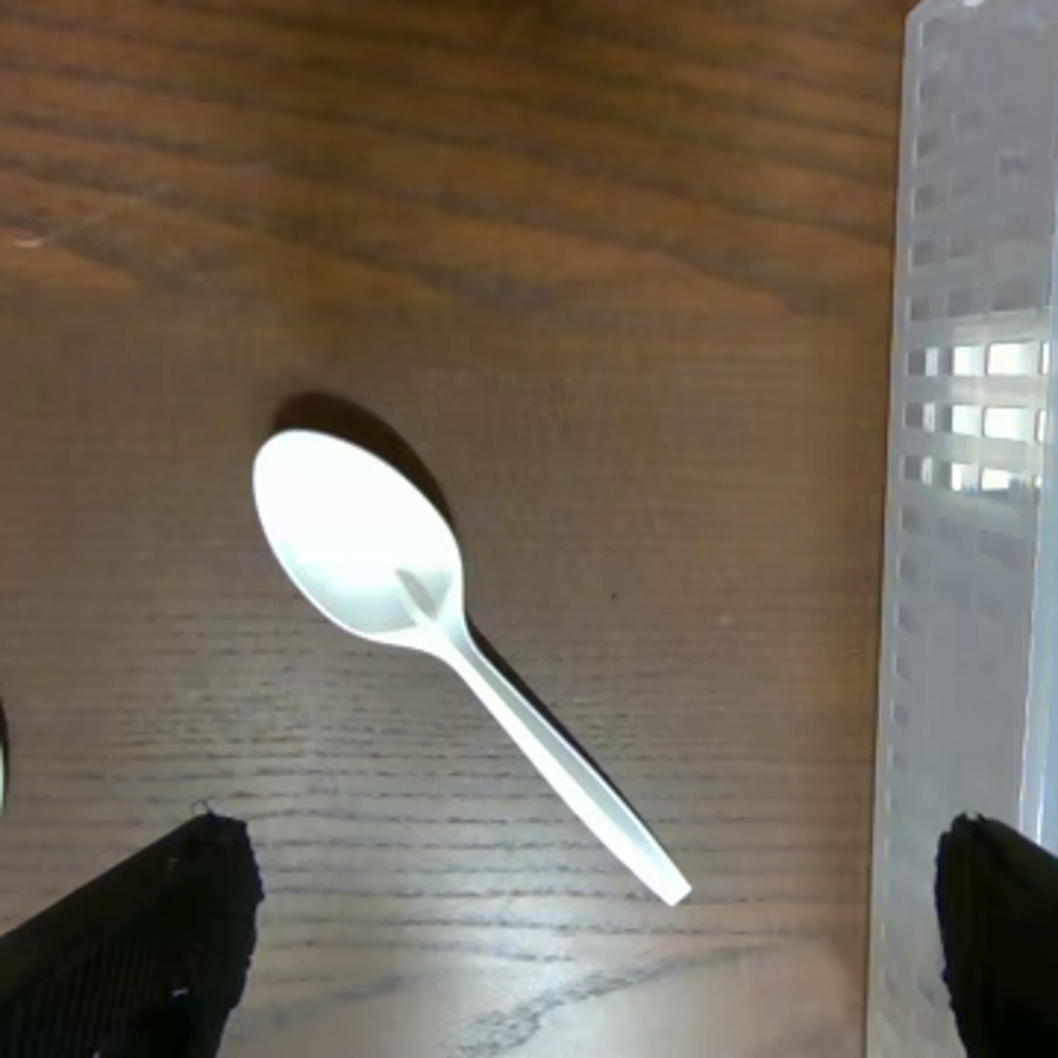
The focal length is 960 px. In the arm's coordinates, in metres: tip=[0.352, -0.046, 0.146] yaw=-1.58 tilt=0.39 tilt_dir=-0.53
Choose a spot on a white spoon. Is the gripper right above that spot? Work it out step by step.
White spoon: at (409, 601)
Going straight down, the gripper lands at: (462, 591)
Gap right in the image: about -0.013 m
Gap up in the image: about -0.002 m
Image right, in the arm's axes = (cos(yaw), sin(yaw)) = (cos(-1.58), sin(-1.58)) = (-0.009, -1.000)
Image up, in the arm's axes = (-sin(yaw), cos(yaw)) = (1.000, -0.009)
Move = gap right * image right + gap up * image up = -0.013 * (-0.009, -1.000) + (-0.002) * (1.000, -0.009) = (-0.002, 0.013) m
Goal = tip + move = (0.352, -0.046) + (-0.002, 0.013) = (0.350, -0.033) m
Length of the move = sqrt((-0.002)^2 + 0.013^2) = 0.013 m
Lined up (within 0.02 m)? 0.013 < 0.02, so yes
